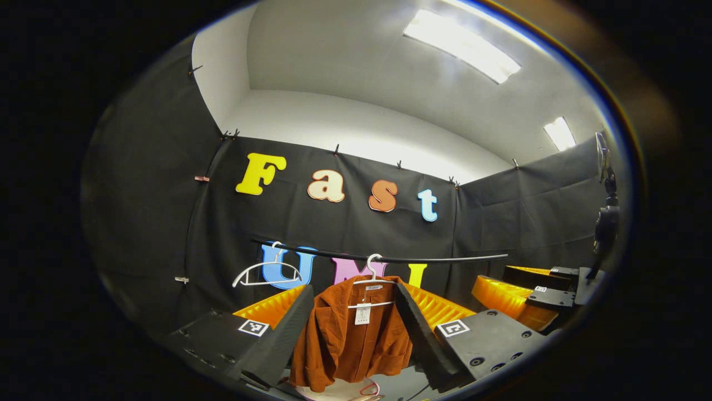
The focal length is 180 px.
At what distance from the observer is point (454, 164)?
2.013 meters

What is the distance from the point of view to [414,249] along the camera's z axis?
1.077 m

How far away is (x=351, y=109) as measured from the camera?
2.018 metres

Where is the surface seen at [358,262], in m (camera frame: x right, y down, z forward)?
(0.017, 0.374, 0.956)

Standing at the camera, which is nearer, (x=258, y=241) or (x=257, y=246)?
(x=258, y=241)

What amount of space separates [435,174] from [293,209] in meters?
1.252

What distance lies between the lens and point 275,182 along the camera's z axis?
3.365ft

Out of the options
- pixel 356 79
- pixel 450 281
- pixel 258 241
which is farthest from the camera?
pixel 356 79

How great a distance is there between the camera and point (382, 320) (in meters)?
0.470

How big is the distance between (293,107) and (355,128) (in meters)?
0.890

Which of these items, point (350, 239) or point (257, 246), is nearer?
point (257, 246)

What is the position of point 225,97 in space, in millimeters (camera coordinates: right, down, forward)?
(-1561, -1442, 1319)

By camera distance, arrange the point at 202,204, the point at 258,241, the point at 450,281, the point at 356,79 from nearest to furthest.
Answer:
the point at 258,241, the point at 202,204, the point at 450,281, the point at 356,79

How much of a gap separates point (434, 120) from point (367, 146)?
1.224 meters

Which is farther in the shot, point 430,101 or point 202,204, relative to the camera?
point 430,101

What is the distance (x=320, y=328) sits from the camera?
1.171ft

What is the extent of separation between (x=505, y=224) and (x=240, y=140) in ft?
6.445

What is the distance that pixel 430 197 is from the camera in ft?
4.140

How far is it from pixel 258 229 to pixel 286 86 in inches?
93.86

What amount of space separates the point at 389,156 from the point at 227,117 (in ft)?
6.922

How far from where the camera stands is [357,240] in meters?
1.038

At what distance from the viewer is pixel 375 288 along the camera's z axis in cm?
48.3

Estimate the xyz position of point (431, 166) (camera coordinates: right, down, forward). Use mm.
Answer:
(885, -488, 1906)
